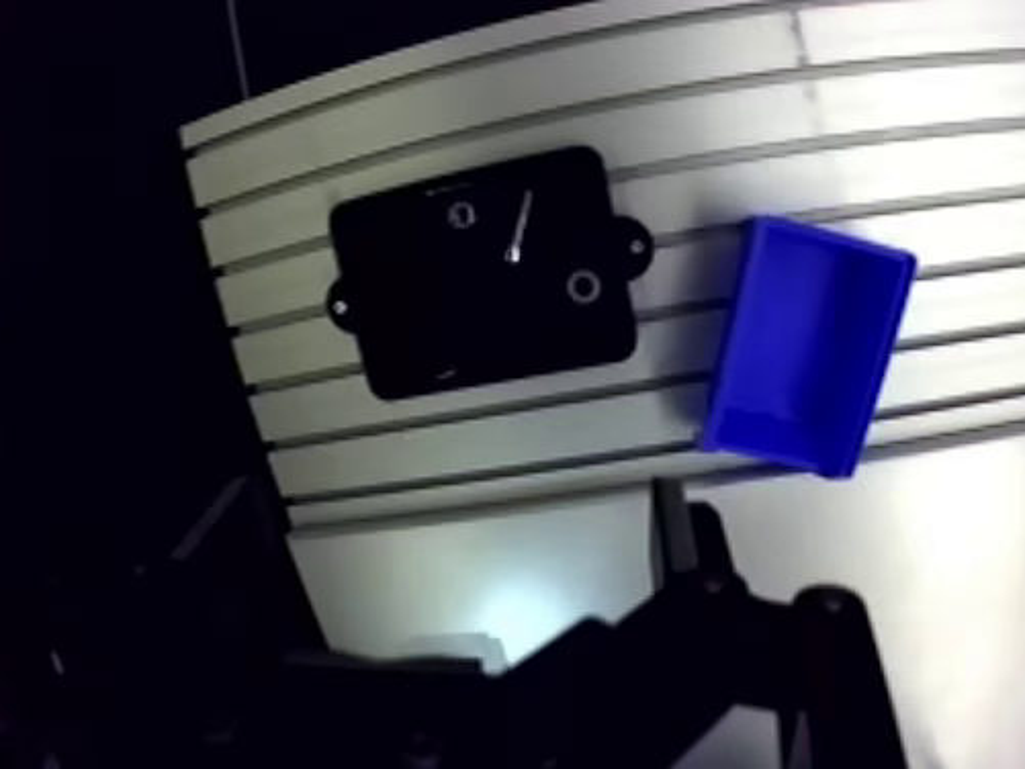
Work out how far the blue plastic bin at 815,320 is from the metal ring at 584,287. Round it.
Straight line: 16cm.
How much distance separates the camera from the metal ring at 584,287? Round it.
Around 53cm.
